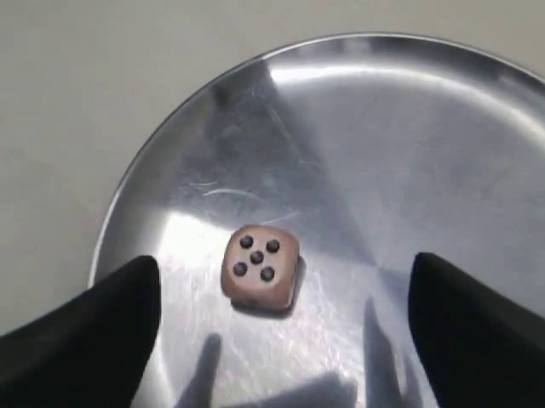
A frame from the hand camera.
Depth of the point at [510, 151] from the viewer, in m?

0.210 metres.

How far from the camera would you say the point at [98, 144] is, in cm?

22.2 centimetres.

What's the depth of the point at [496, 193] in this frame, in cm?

20.3 centimetres.

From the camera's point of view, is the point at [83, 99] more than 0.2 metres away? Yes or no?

Yes.

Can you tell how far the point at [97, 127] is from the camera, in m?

0.226 metres.

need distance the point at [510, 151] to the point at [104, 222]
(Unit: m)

0.194 metres.

